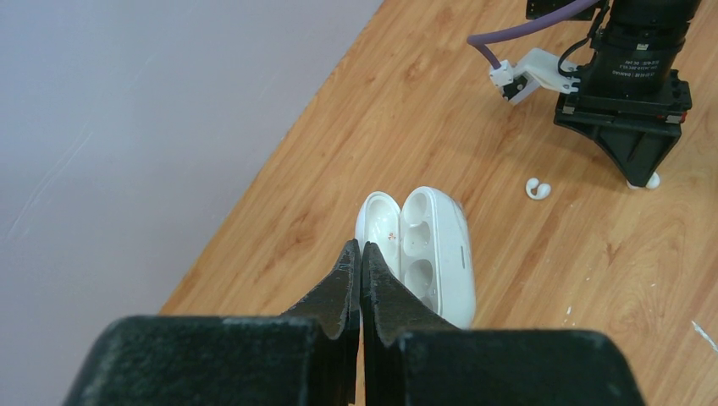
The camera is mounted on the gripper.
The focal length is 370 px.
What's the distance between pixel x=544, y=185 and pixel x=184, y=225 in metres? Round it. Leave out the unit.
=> 0.51
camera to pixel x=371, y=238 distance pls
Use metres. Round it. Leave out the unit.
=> 0.15
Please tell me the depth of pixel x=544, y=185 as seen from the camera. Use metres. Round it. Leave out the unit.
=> 0.41
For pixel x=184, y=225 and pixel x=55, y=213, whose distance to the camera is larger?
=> pixel x=184, y=225
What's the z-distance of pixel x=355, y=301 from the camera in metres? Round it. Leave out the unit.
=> 0.09
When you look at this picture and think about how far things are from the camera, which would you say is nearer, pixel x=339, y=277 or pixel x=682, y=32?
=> pixel x=339, y=277
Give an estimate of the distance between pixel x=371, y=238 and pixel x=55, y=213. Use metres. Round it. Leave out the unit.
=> 0.46
